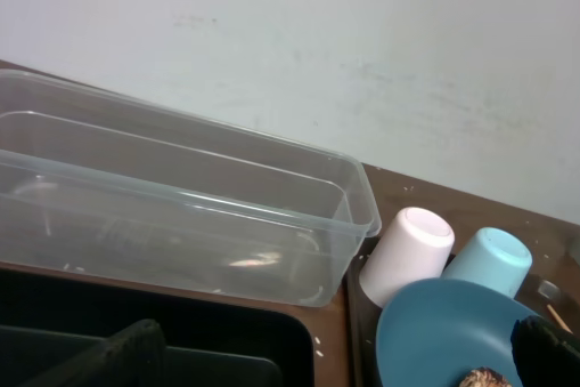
Q: Do we move right or left to line up with the big blue plate at column 449, row 319?
A: Right, judging by the image.
Q: How far must the fingertips go to be at the light-blue cup at column 492, row 263?
A: I estimate 11.3 in.
Q: Is the big blue plate at column 449, row 319 beyond where the jaws end up after a 12 in advance along their pointing direction?
A: No
